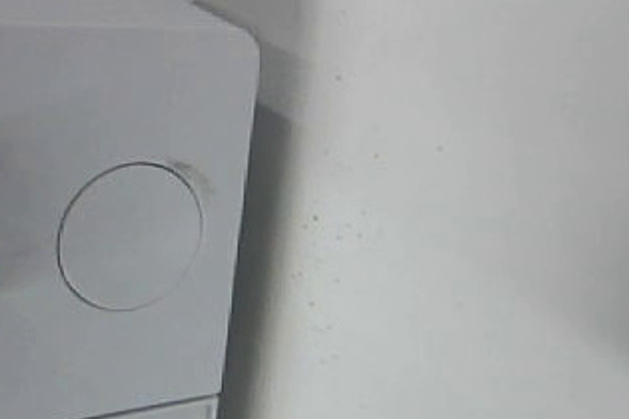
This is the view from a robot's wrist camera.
### What would you say the width of the round button is? In cm, please.
3.4 cm

### What depth would a depth sensor at the camera report for the round button? In cm, please.
21.7 cm

